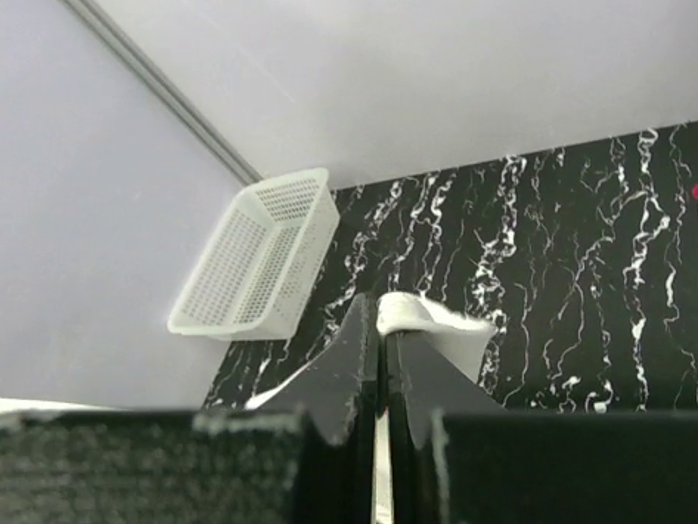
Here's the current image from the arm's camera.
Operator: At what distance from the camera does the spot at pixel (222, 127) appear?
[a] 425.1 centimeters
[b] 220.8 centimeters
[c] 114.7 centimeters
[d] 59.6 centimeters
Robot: c
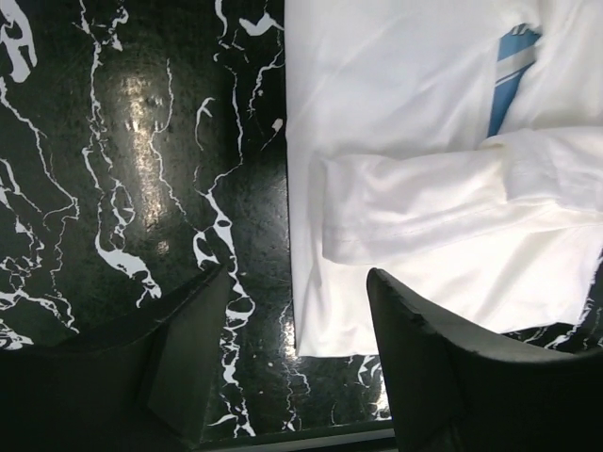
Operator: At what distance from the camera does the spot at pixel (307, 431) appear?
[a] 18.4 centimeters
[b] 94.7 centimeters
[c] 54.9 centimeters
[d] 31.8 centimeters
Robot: d
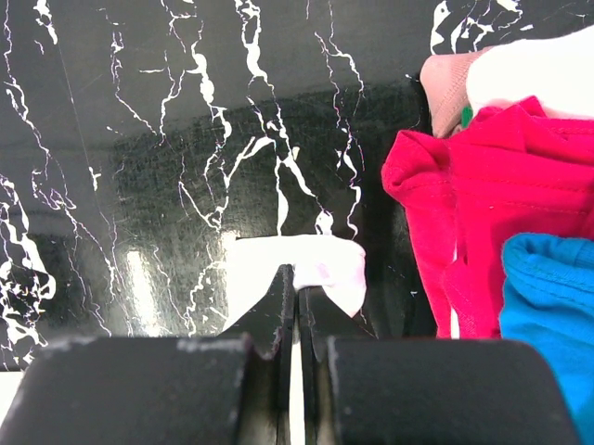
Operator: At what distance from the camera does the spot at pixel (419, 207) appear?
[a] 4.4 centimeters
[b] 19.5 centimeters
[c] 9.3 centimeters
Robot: b
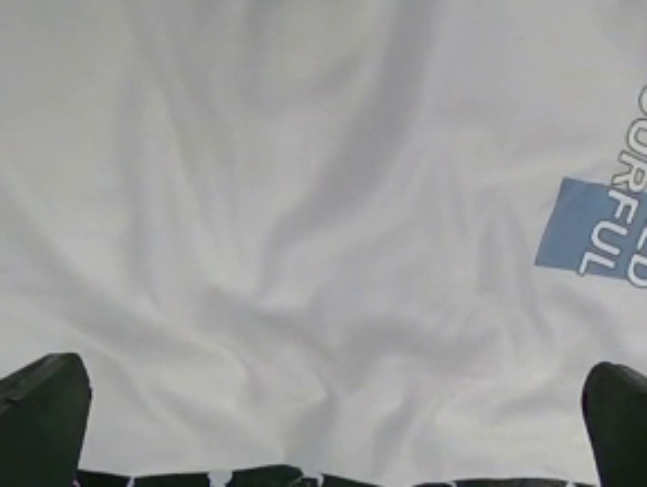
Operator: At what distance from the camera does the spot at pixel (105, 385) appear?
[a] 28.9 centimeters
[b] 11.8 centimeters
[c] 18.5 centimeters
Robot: a
